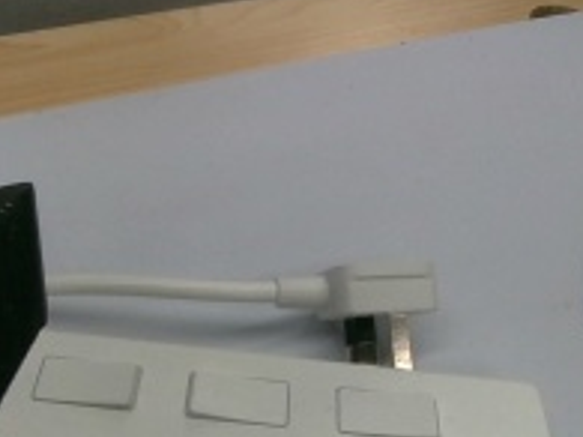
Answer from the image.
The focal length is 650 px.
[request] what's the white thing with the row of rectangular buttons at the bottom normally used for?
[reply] powering electrical devices
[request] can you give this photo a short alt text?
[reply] white plug and power strip on a pale surface
[request] Camera distance of the plug at column 378, row 294?
[reply] 212 mm
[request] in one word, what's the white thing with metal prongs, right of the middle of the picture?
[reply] plug
